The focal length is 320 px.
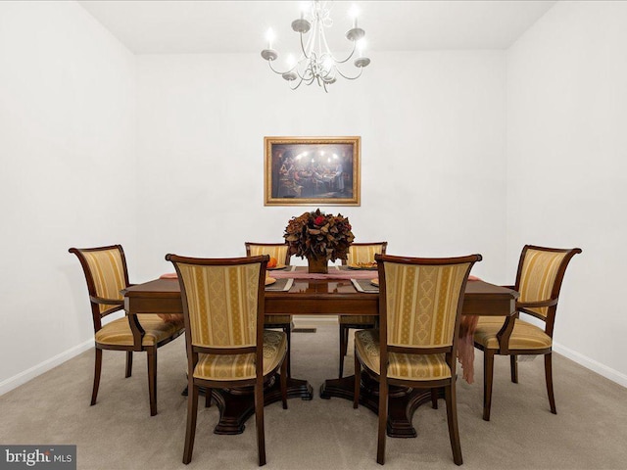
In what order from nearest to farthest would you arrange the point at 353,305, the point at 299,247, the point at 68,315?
the point at 353,305
the point at 299,247
the point at 68,315

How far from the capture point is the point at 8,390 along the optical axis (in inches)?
89.4

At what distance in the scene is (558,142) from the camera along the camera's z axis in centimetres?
311

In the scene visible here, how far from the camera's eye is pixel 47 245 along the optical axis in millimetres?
2689

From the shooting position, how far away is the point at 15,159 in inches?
95.7

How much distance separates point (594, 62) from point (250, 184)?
3504 mm

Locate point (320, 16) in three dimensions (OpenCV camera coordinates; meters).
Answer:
(0.06, -1.82, 2.69)

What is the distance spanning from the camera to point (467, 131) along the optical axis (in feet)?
12.8

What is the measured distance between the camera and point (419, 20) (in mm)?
3318

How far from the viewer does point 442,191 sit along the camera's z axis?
3938 mm

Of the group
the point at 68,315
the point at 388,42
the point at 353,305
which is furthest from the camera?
the point at 388,42

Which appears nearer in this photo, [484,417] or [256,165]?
[484,417]

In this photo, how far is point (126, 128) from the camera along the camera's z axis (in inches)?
150

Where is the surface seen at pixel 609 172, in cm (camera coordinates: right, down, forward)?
(238, -50, 259)

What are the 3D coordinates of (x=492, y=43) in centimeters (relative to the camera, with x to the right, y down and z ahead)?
(208, -223, 376)

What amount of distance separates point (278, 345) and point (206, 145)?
3.01 metres

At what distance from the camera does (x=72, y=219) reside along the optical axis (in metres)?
2.98

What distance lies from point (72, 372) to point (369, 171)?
3501 millimetres

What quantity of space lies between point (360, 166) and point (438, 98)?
127 cm

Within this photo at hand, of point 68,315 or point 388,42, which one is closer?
point 68,315

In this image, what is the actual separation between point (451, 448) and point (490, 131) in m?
3.54

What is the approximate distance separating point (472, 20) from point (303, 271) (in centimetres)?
318

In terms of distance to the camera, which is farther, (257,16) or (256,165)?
(256,165)
